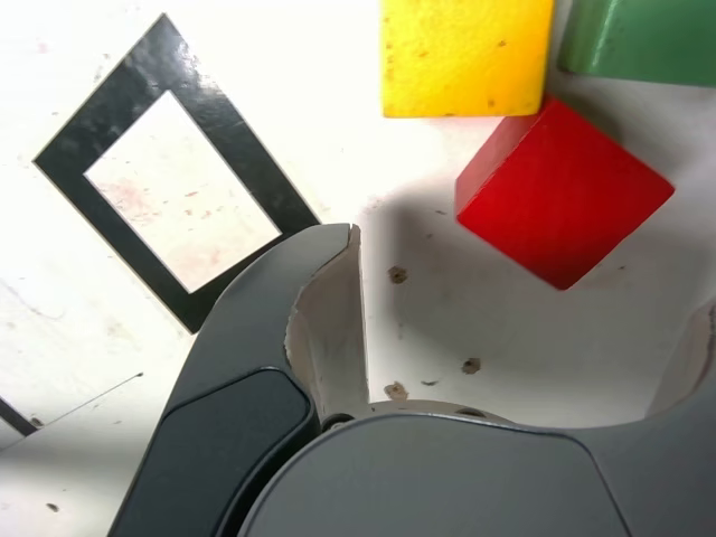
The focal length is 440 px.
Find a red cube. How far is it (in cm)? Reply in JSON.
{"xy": [550, 190], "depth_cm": 11.4}
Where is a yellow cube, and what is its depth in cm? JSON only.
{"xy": [459, 56], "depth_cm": 10.5}
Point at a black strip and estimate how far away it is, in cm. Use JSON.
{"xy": [160, 64], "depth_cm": 16.2}
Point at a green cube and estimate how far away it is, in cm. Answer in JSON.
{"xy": [634, 39], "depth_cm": 9.7}
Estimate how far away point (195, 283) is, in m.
0.207
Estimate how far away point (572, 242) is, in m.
0.119
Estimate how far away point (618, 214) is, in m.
0.114
